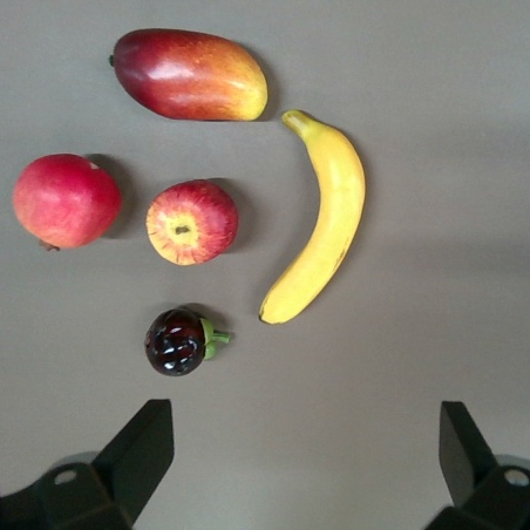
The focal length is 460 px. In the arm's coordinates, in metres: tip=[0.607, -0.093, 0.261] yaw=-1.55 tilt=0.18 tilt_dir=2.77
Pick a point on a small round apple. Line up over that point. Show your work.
Small round apple: pixel (191, 219)
Going straight down, the gripper lands at: (340, 259)
Offset right in the image ≈ -0.116 m
Offset up in the image ≈ 0.039 m
Image right, in the arm's axes = (cos(yaw), sin(yaw)) = (cos(-1.55), sin(-1.55)) = (0.021, -1.000)
Image up, in the arm's axes = (-sin(yaw), cos(yaw)) = (1.000, 0.021)
Move = offset right * image right + offset up * image up = -0.116 * (0.021, -1.000) + 0.039 * (1.000, 0.021) = (0.037, 0.117) m
New position = tip + move = (0.607, -0.093) + (0.037, 0.117) = (0.644, 0.024) m
Length of the move = sqrt(0.037^2 + 0.117^2) = 0.123 m
Lined up already (within 0.02 m)? 0.123 >= 0.02, so no
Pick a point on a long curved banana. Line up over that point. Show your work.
Long curved banana: pixel (337, 165)
Going straight down, the gripper lands at: (340, 259)
Offset right in the image ≈ -0.001 m
Offset up in the image ≈ 0.077 m
Image right, in the arm's axes = (cos(yaw), sin(yaw)) = (cos(-1.55), sin(-1.55)) = (0.021, -1.000)
Image up, in the arm's axes = (-sin(yaw), cos(yaw)) = (1.000, 0.021)
Move = offset right * image right + offset up * image up = -0.001 * (0.021, -1.000) + 0.077 * (1.000, 0.021) = (0.077, 0.003) m
New position = tip + move = (0.607, -0.093) + (0.077, 0.003) = (0.684, -0.090) m
Length of the move = sqrt(0.077^2 + 0.003^2) = 0.077 m
Lined up already (within 0.02 m)? 0.077 >= 0.02, so no
